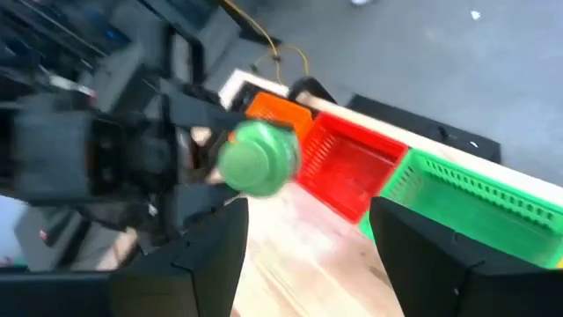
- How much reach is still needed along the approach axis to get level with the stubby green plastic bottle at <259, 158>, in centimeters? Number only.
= 2.5
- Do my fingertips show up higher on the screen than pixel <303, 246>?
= yes
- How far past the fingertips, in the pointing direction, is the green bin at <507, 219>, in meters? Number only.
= 0.152
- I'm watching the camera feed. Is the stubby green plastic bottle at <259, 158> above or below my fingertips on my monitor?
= above
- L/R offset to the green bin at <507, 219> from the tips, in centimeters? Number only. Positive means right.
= +21.4
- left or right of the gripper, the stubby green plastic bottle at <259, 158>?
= left
